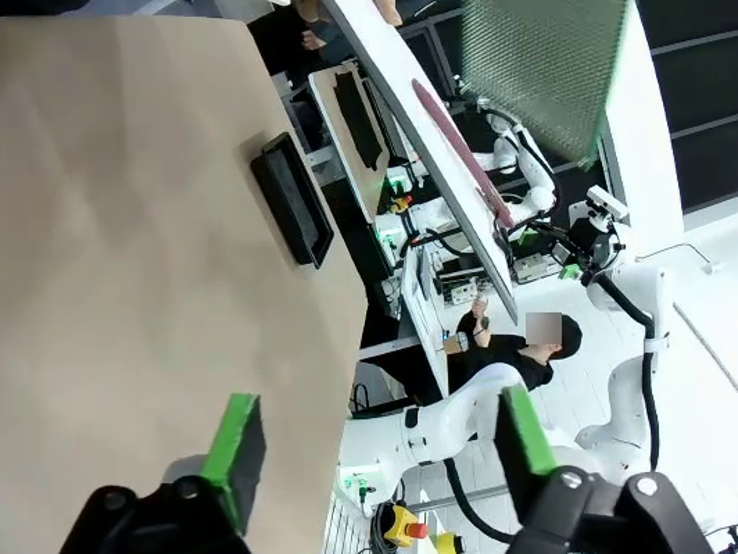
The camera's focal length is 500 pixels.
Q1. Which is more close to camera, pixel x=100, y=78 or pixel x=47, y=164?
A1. Pixel x=47, y=164, by the look of it.

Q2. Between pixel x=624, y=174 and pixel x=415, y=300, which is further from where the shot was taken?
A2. Pixel x=624, y=174, it's more distant.

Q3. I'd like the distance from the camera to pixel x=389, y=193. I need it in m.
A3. 2.40 m or so.

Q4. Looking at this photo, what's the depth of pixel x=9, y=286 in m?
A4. Roughly 0.25 m from the viewpoint.

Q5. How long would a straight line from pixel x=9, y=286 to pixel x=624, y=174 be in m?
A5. Somewhere around 4.82 m.

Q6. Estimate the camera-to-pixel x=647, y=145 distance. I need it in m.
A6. Pixel x=647, y=145 sits about 4.04 m away.

